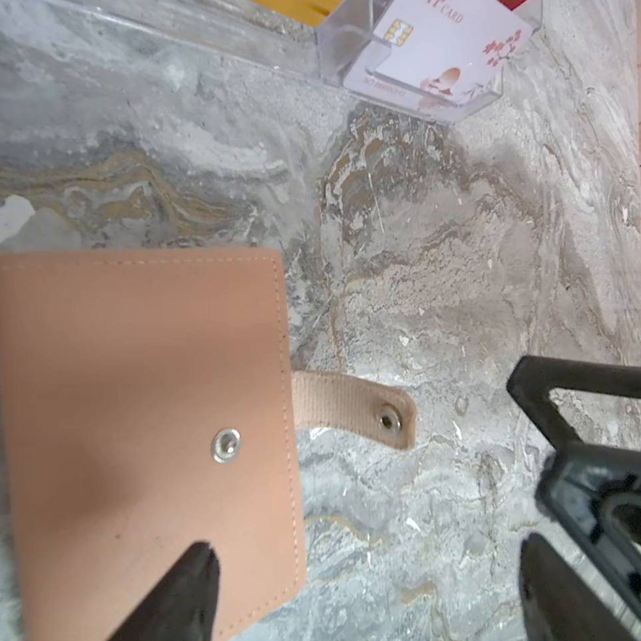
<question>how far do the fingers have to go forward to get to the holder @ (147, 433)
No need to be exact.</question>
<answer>3 centimeters</answer>
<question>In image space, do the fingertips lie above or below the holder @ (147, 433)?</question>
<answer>below</answer>
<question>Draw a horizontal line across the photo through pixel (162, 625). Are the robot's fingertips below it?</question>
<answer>no</answer>
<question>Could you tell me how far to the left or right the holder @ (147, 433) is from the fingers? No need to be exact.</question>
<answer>5 centimeters left</answer>
